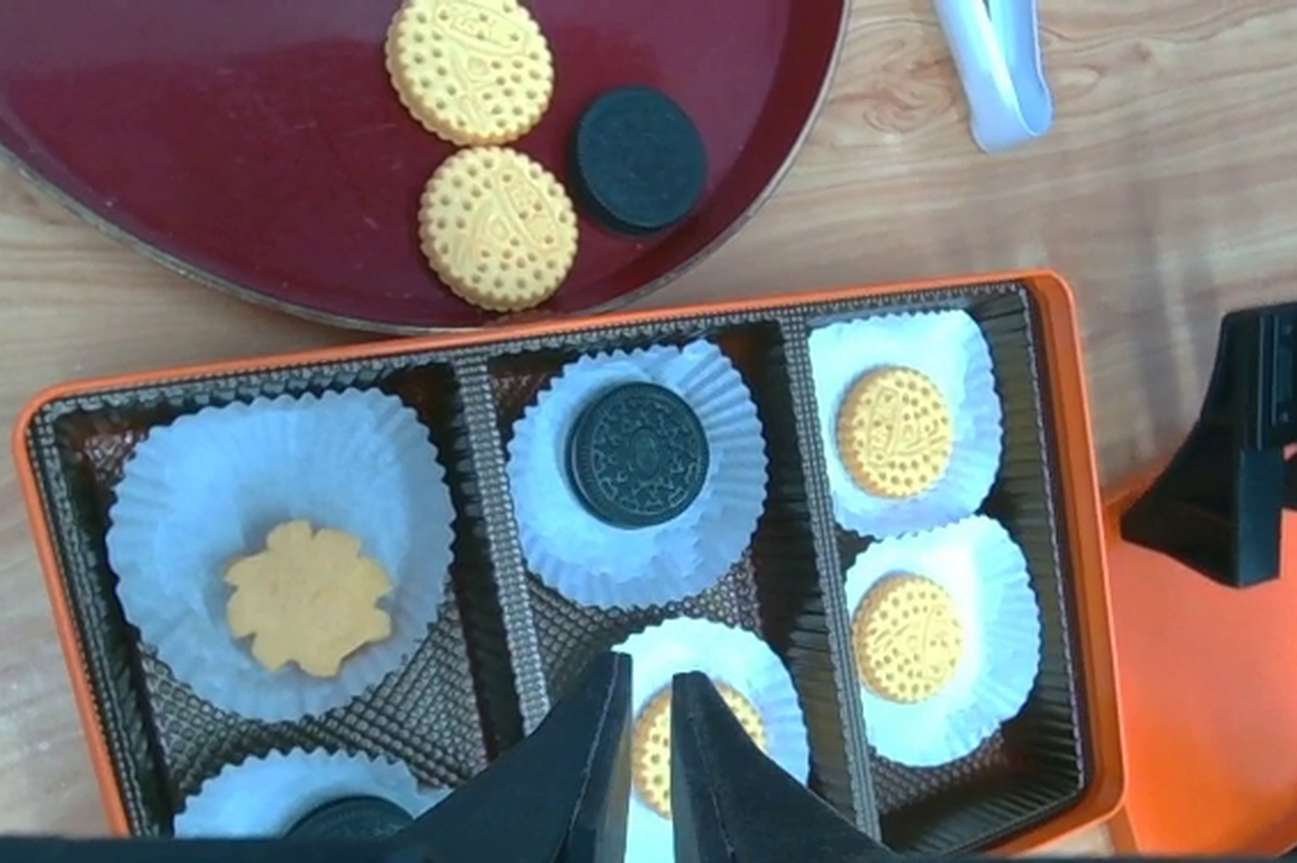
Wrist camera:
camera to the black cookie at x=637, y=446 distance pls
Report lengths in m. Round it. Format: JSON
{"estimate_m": 0.32}
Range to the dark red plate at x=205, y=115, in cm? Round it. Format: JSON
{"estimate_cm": 27}
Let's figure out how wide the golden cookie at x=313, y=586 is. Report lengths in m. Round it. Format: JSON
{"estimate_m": 0.04}
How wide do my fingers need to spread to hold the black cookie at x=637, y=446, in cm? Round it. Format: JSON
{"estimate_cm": 5}
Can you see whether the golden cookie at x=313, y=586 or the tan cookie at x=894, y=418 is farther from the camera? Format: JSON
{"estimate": "tan cookie"}
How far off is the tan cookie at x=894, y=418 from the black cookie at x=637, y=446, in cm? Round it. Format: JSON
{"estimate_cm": 11}
